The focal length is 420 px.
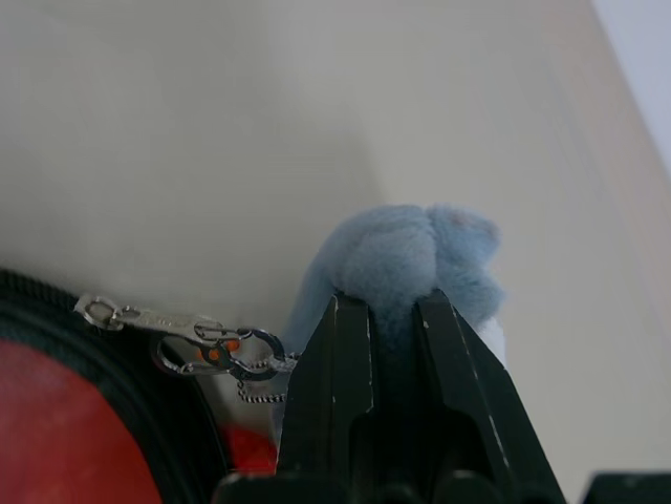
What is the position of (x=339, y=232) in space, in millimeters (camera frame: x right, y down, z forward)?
(2, -5, 101)

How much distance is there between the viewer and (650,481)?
0.170ft

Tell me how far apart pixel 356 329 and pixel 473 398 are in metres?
0.021

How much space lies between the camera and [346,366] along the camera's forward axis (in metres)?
0.065

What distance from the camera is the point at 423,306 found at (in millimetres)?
77

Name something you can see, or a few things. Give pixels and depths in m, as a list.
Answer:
- blue-grey plush charm (419, 246): 0.087 m

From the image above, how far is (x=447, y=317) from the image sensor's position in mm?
74

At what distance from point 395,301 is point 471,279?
0.026m

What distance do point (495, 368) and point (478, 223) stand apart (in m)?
0.047

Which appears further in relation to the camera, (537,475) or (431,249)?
(431,249)

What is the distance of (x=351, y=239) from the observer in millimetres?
93

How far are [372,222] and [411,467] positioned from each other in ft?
0.167

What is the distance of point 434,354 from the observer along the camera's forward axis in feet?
0.219

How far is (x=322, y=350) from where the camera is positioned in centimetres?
7.0

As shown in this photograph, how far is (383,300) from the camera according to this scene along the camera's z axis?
7.9 cm

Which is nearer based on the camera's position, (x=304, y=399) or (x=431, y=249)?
(x=304, y=399)

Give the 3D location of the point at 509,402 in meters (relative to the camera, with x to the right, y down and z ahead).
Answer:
(0.027, 0.023, 0.063)
